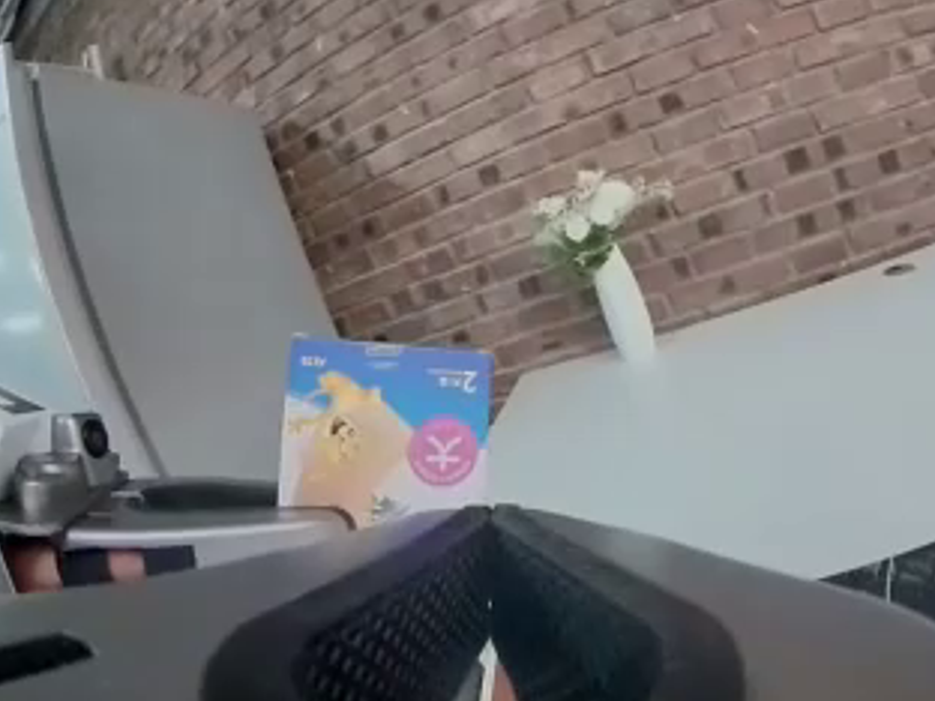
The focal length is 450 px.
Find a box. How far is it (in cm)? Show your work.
Location: (385, 426)
Endpoints: (283, 429), (483, 440)
Apparent size = sqrt((483 - 283)**2 + (440 - 429)**2) = 200 px
True size ~ 8.5 cm
Distance from the camera = focal length * true size / apparent size = 450 * 8.5 / 200 = 19.1 cm
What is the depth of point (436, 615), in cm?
7.6
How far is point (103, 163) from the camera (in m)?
0.513
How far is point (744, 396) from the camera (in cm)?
51.0
